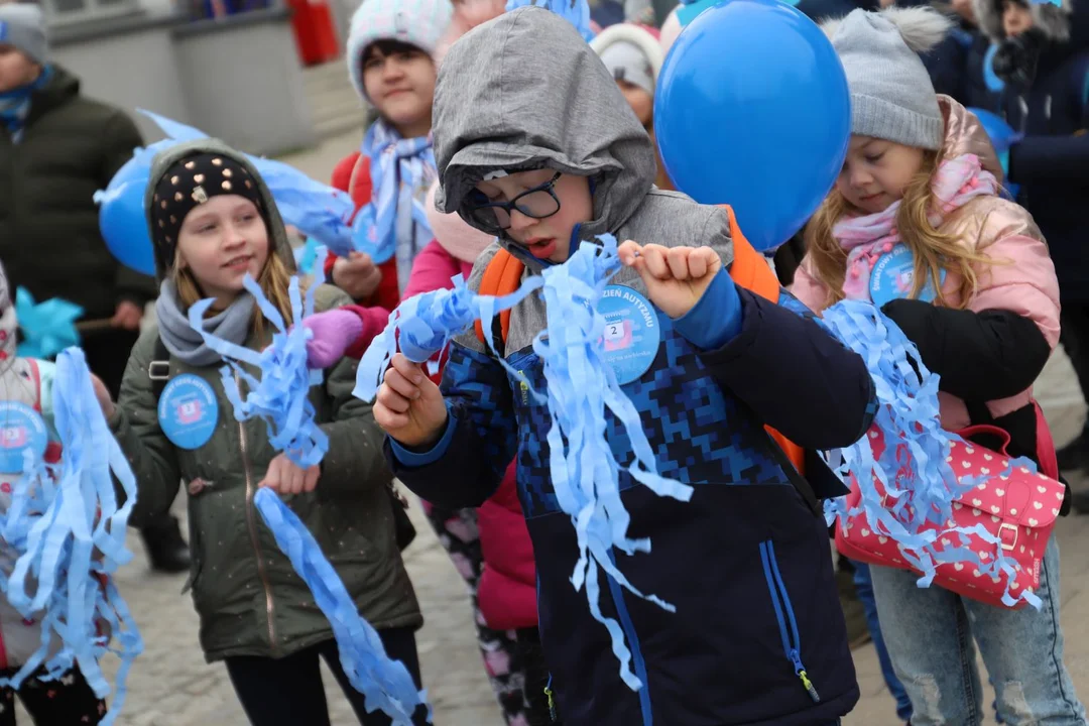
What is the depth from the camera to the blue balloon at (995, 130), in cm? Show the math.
Edges: (975, 107), (1005, 151)
Actual span parallel to the image plane ≈ 15.5 cm
Span in pixels = √((1005 − 975)² + (151 − 107)²) = 53 px
Focal length ≈ 1520 px
Distance = focal length × actual span ÷ span in pixels = 1520 × 15.5 ÷ 53 = 444.5 cm
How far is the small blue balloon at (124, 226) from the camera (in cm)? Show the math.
Edges: (133, 181), (142, 273)
Actual span parallel to the image plane ≈ 26.5 cm
Span in pixels = √((142 − 133)² + (273 − 181)²) = 92 px
Distance = focal length × actual span ÷ span in pixels = 1520 × 26.5 ÷ 92 = 437.8 cm
